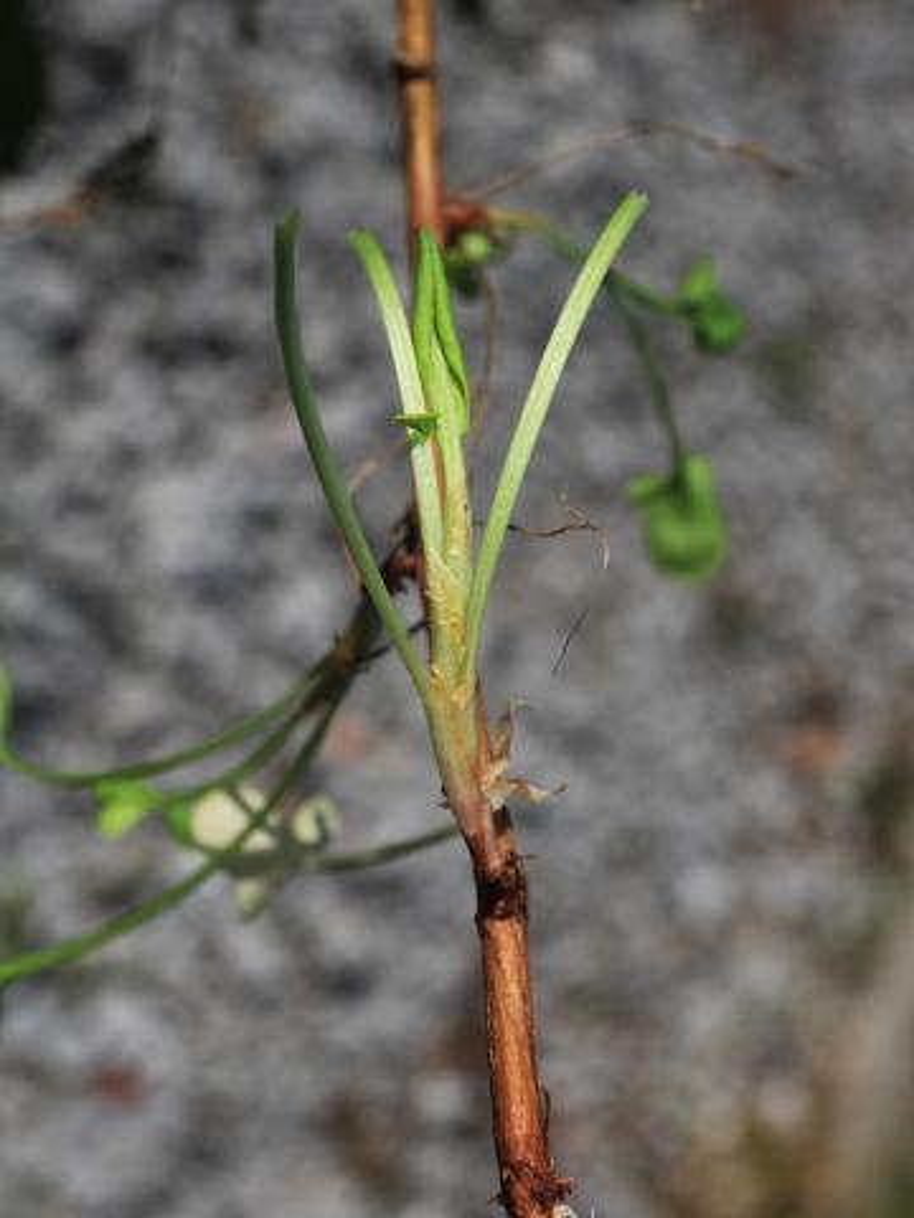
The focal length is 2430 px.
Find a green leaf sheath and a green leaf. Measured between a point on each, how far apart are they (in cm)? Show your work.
Green leaf sheath: at (326, 452), depth ≈ 13.5 cm
Green leaf: at (539, 407), depth ≈ 14.1 cm
Gap in the image plane ≈ 1.2 cm
Depth gap = 14.1 - 13.5 = 0.6 cm
Total distance = √(gap in the image plane² + depth gap²) = √(1.2² + 0.6²) = 1.3 cm
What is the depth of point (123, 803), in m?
0.185
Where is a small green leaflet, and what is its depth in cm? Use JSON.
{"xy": [437, 328], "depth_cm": 14.3}
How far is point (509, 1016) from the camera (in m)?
0.131
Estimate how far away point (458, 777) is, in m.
0.135
